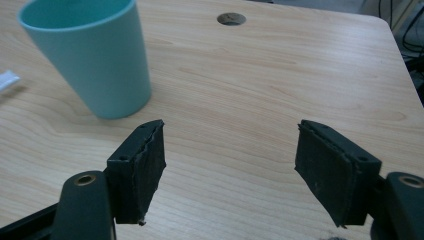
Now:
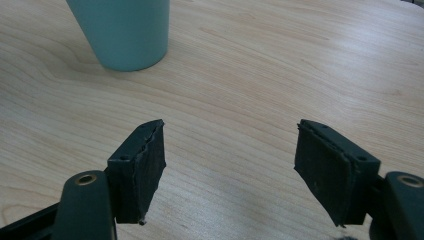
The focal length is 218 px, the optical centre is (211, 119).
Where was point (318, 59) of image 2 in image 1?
[286, 84]
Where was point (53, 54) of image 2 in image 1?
[54, 111]
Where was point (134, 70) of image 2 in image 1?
[123, 117]
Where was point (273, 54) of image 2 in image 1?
[245, 85]
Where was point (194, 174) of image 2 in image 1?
[178, 205]
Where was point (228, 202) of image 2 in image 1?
[207, 227]
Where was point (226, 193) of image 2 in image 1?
[205, 219]
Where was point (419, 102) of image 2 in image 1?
[377, 113]
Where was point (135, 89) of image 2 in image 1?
[125, 134]
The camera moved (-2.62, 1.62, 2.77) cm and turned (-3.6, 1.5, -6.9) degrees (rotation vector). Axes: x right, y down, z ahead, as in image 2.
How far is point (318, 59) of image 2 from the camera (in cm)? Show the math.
In image 1: (286, 84)
Lens distortion: small
With the camera's turn undone = (286, 84) rotated by (3.6, -1.5, 6.9) degrees = (285, 79)
Parallax in x = 285 - 318 = -33 px
Pixels from centre = 285 - 211 = 74 px
Depth = (focal length * move right - pixels from centre * move ahead) / parallax = (218 * (-2.62) - 74 * 2.77) / (-33) = (-571.16 - 204.98) / (-33) = -776.14 / (-33) = 23.5 cm
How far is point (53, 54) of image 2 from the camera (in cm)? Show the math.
In image 1: (54, 111)
Lens distortion: small
With the camera's turn undone = (54, 111) rotated by (3.6, -1.5, 6.9) degrees = (47, 77)
Parallax in y = 77 - 54 = 23 px
Pixels from centre = 77 - 119 = -42 px
Depth = (focal length * move down - pixels from centre * move ahead) / parallax = (218 * 1.62 - (-42) * 2.77) / 23 = (353.16 - (-116.34)) / 23 = 469.5 / 23 = 20.4 cm
